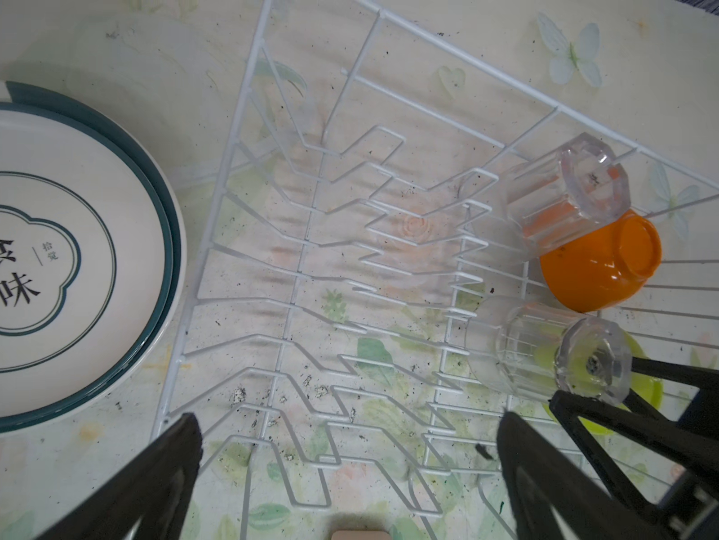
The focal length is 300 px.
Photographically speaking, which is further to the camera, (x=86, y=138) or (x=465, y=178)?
(x=465, y=178)

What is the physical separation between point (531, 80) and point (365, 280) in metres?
0.307

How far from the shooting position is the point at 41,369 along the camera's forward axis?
0.186 metres

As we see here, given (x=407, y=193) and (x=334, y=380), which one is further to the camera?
(x=407, y=193)

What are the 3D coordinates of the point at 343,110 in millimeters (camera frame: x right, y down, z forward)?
(-15, -143, 287)

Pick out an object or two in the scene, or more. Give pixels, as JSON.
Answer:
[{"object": "rack", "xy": [229, 154]}]

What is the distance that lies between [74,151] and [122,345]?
0.405 feet

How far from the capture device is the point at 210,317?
0.246 metres

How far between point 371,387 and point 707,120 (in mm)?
624

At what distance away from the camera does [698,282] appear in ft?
1.451

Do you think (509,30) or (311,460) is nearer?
(311,460)

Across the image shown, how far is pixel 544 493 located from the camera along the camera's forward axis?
0.079 m

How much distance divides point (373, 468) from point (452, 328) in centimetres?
14.4

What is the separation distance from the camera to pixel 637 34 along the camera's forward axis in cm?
42.4

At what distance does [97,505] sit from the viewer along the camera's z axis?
0.061m

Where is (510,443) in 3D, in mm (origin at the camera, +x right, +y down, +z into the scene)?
(45, 48, 93)

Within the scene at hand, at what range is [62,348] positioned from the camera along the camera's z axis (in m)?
0.192

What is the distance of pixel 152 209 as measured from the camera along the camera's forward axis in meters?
0.201
